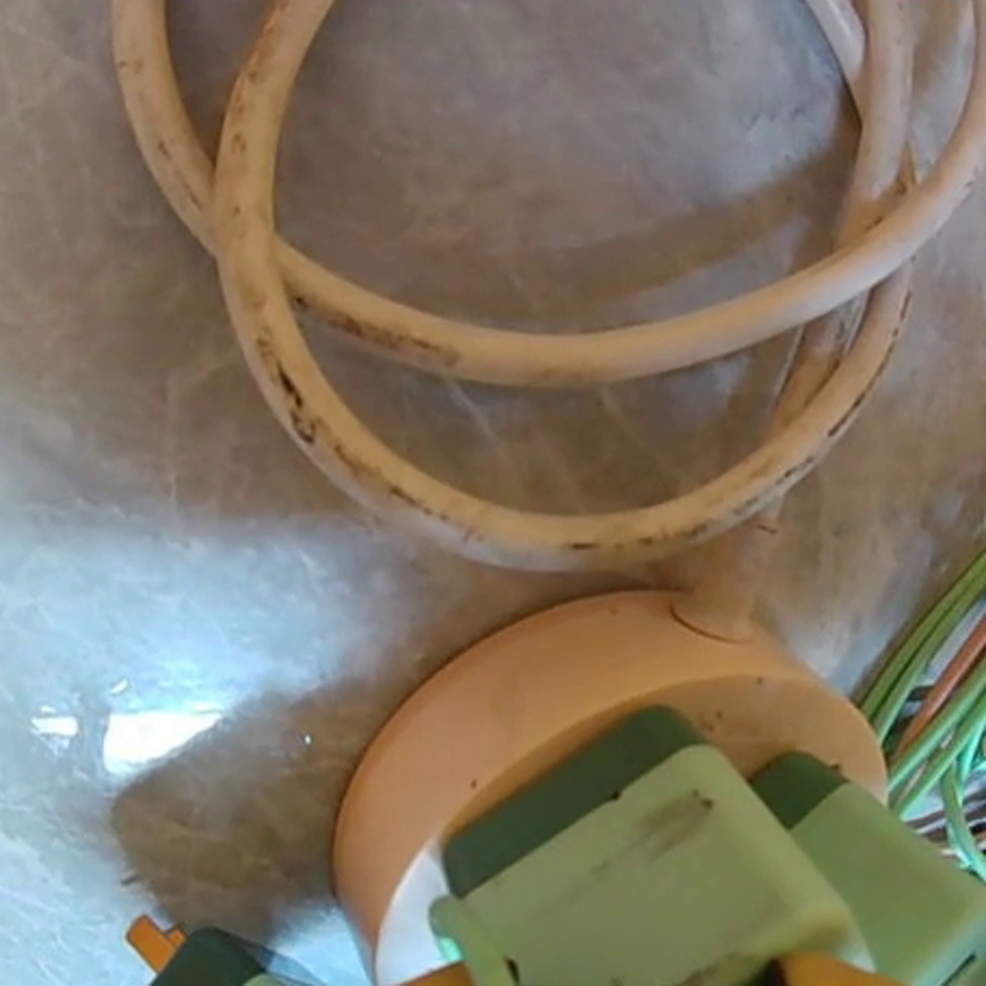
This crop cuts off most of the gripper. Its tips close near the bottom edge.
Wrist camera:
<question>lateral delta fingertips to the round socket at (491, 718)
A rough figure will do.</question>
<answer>2 cm to the left</answer>
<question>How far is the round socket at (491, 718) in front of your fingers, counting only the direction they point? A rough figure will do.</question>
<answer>roughly 4 cm</answer>
